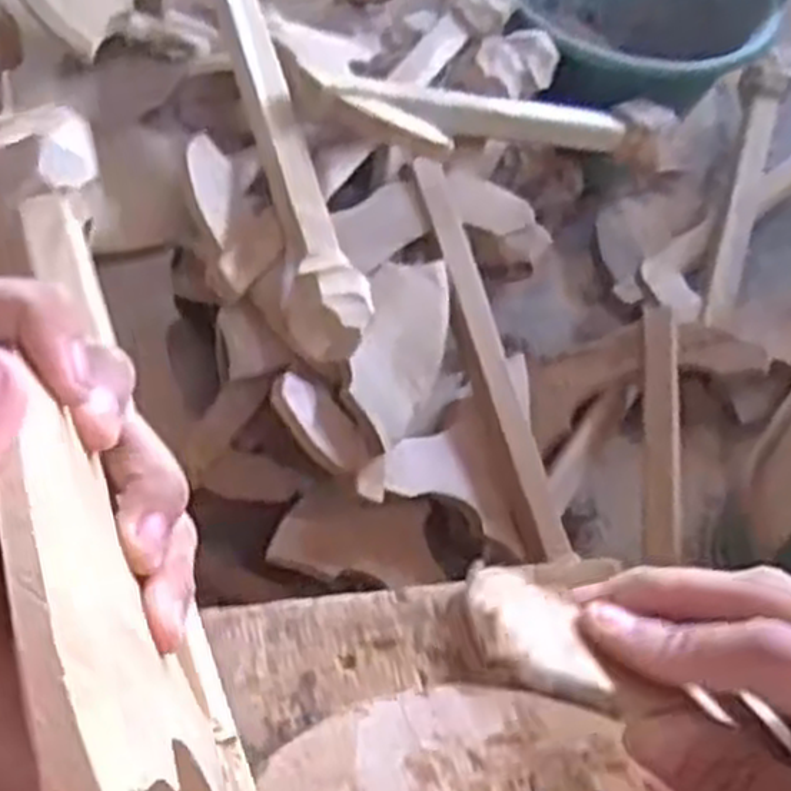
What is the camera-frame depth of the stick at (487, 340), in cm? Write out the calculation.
Opposite edges: (423, 157), (551, 561)
Physical size parallel to the image plane ≈ 32.1 cm
Size in the image = √((551 − 423)² + (561 − 157)²) = 424 px
Focal length ≈ 1060 px
Distance = focal length × physical size ÷ size in the image = 1060 × 32.1 ÷ 424 = 80.2 cm
